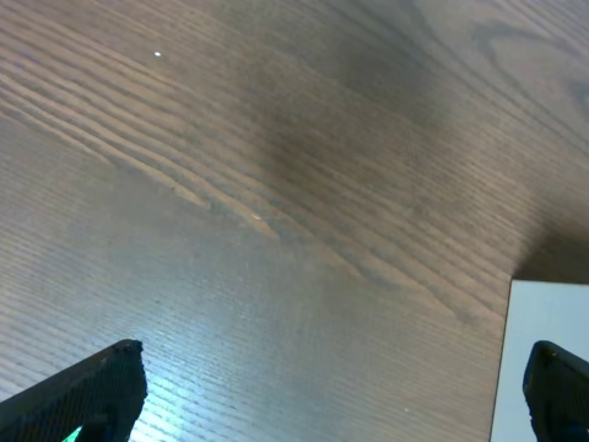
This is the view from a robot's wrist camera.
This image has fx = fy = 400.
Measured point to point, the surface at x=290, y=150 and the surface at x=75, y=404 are 26 cm apart.
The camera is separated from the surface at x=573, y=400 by 7 cm.
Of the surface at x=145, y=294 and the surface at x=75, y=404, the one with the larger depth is the surface at x=145, y=294.
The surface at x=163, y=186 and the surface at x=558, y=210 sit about 34 cm from each other.
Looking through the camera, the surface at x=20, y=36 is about 31 cm away.
